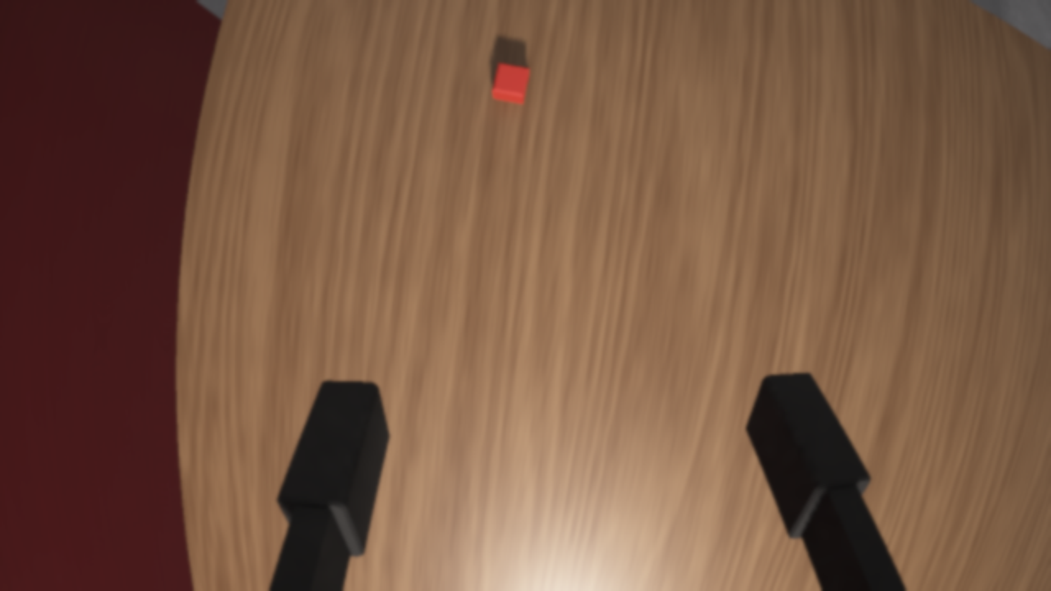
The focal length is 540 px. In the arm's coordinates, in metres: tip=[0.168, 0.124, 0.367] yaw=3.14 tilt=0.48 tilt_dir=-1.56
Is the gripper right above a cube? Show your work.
Cube: pixel (511, 82)
Spot straight below the gripper: (536, 295)
Gap right in the image ≈ -0.015 m
Gap up in the image ≈ 0.139 m
Image right, in the arm's axes = (cos(yaw), sin(yaw)) = (cos(3.14), sin(3.14)) = (-1.000, 0.002)
Image up, in the arm's axes = (-sin(yaw), cos(yaw)) = (-0.002, -1.000)
Move = gap right × image right + gap up × image up = -0.015 × (-1.000, 0.002) + 0.139 × (-0.002, -1.000) = (0.015, -0.139) m
Goal = tip + move = (0.168, 0.124) + (0.015, -0.139) = (0.183, -0.015) m
Distance to move = √(0.015² + (-0.139)²) = 0.140 m
Lined up (within 0.02 m)? 0.140 ≥ 0.02, so no
